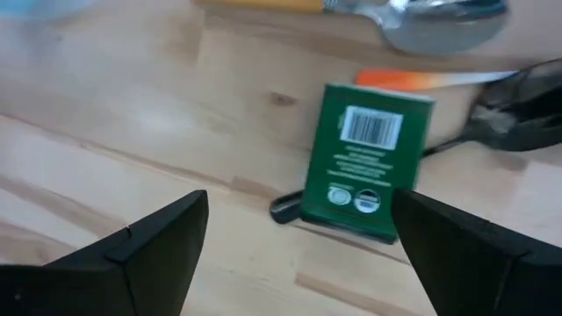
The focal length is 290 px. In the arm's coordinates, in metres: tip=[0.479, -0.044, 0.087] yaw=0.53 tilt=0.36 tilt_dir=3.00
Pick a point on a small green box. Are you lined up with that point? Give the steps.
Small green box: at (364, 162)
Spot straight below the gripper: (326, 176)
Error right in the picture ≈ 0.021 m
Error up in the picture ≈ 0.008 m
Picture right, in the arm's axes = (cos(yaw), sin(yaw)) = (cos(0.53), sin(0.53)) = (0.863, 0.506)
Picture up, in the arm's axes = (-sin(yaw), cos(yaw)) = (-0.506, 0.863)
Move = error right · picture right + error up · picture up = 0.021 · (0.863, 0.506) + 0.008 · (-0.506, 0.863) = (0.014, 0.018) m
New position = tip + move = (0.479, -0.044) + (0.014, 0.018) = (0.493, -0.026) m
Distance to move = √(0.014² + 0.018²) = 0.023 m
Lined up (within 0.02 m)? 0.023 ≥ 0.02, so no
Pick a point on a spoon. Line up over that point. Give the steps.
Spoon: at (443, 21)
Spot straight below the gripper: (326, 176)
Error right in the picture ≈ 0.058 m
Error up in the picture ≈ 0.084 m
Picture right, in the arm's axes = (cos(yaw), sin(yaw)) = (cos(0.53), sin(0.53)) = (0.863, 0.506)
Picture up, in the arm's axes = (-sin(yaw), cos(yaw)) = (-0.506, 0.863)
Move = error right · picture right + error up · picture up = 0.058 · (0.863, 0.506) + 0.084 · (-0.506, 0.863) = (0.008, 0.102) m
New position = tip + move = (0.479, -0.044) + (0.008, 0.102) = (0.487, 0.058) m
Distance to move = √(0.008² + 0.102²) = 0.102 m
Already lined up (within 0.02 m)? 0.102 ≥ 0.02, so no
